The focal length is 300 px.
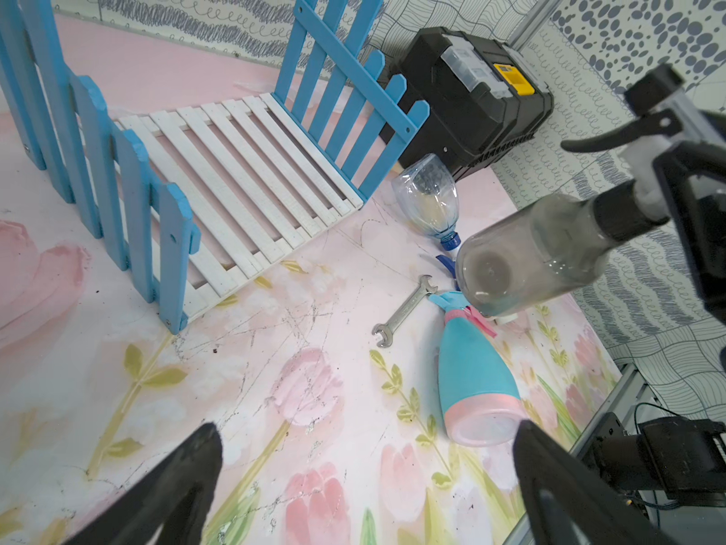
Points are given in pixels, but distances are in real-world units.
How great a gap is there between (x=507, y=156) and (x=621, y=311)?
17.54 inches

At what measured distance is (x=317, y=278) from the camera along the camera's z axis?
373 mm

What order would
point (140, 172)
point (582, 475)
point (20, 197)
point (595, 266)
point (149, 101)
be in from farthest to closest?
point (149, 101) → point (20, 197) → point (595, 266) → point (140, 172) → point (582, 475)

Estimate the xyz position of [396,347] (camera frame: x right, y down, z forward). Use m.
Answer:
(0.042, 0.087, 0.385)

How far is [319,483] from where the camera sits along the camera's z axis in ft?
0.91

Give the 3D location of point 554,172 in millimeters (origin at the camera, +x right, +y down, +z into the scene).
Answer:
(471, -231, 737)

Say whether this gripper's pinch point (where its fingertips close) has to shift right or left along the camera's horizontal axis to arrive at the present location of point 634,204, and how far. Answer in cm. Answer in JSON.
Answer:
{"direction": "right", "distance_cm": 15.1}

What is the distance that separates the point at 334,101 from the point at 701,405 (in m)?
0.87

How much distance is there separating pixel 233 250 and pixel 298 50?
0.27 metres

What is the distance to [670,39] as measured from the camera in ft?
1.80

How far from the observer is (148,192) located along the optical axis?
6.87 inches

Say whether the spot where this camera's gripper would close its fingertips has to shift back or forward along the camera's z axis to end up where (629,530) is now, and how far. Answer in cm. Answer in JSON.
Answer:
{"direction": "back", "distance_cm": 3.8}

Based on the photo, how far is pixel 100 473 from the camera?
0.22 m

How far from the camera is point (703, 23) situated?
0.51 m

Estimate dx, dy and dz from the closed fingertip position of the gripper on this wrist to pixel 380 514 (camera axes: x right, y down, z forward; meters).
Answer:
(0.016, 0.164, 0.194)

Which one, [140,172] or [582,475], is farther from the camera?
[140,172]

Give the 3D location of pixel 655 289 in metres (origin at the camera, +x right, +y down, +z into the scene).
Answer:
(0.608, 0.033, 0.625)

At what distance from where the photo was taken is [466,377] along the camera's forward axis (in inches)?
13.04

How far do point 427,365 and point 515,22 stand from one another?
0.79 m

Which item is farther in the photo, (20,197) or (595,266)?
(20,197)

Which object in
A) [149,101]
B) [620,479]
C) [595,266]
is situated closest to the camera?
[595,266]

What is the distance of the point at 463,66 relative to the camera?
0.45m

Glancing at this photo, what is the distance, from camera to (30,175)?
274mm

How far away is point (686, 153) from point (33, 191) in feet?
1.50

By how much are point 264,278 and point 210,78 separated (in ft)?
0.99

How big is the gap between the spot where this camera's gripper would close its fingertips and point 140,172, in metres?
0.17

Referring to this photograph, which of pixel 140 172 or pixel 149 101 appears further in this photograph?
pixel 149 101
